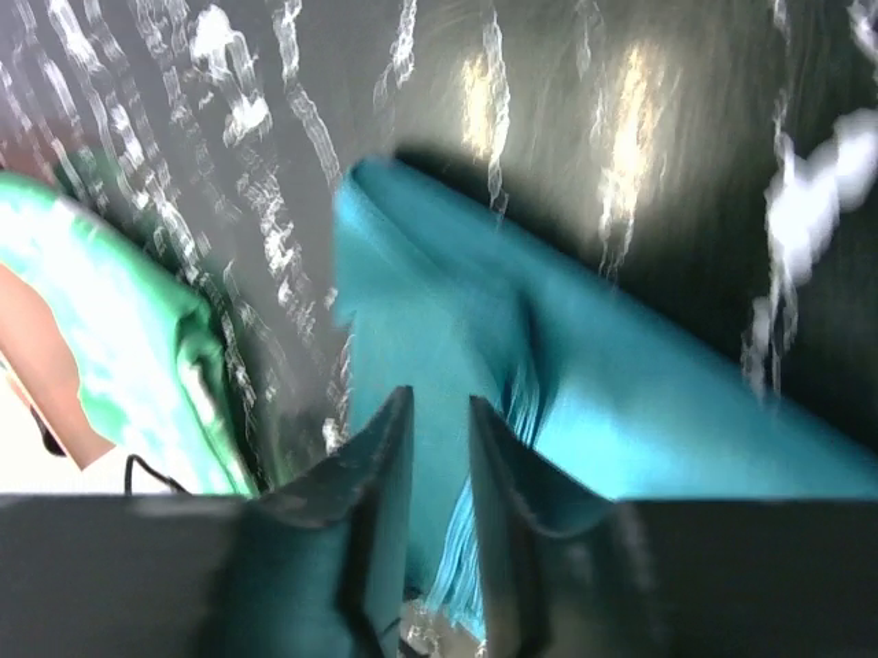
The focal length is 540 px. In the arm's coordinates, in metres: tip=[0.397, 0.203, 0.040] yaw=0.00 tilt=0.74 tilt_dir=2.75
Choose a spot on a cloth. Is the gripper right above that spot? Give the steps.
Cloth: pixel (461, 307)
Where the gripper would land: (476, 374)
Error right in the picture: about -0.003 m
Error up in the picture: about 0.024 m
Picture right, in the arm's axes = (cos(yaw), sin(yaw)) = (cos(0.00), sin(0.00)) = (1.000, 0.000)
Picture up, in the arm's axes = (-sin(yaw), cos(yaw)) = (0.000, 1.000)
Move = error right * picture right + error up * picture up = -0.003 * (1.000, 0.000) + 0.024 * (0.000, 1.000) = (-0.003, 0.024) m
Goal = tip + move = (0.397, 0.203) + (-0.003, 0.024) = (0.394, 0.227) m
Length of the move = sqrt((-0.003)^2 + 0.024^2) = 0.024 m
Lined up (within 0.02 m)? 0.024 >= 0.02, so no
